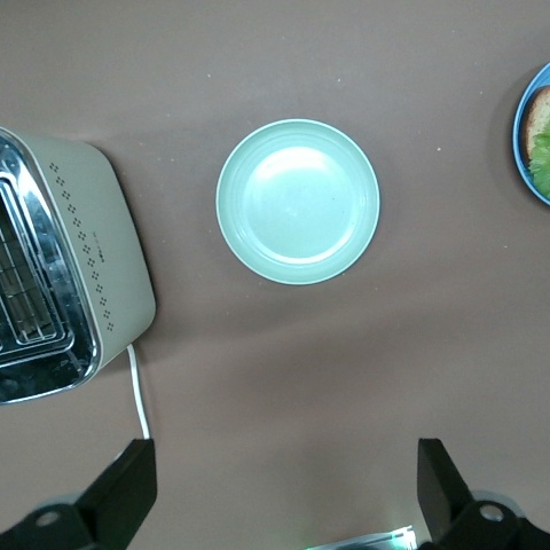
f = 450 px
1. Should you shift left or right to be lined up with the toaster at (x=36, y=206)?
Left
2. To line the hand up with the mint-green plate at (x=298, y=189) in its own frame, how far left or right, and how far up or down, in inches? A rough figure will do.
Left by 1 inch, up by 6 inches
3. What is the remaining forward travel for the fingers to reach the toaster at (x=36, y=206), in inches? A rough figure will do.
Approx. 9 inches
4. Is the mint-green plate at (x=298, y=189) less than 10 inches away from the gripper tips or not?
Nope
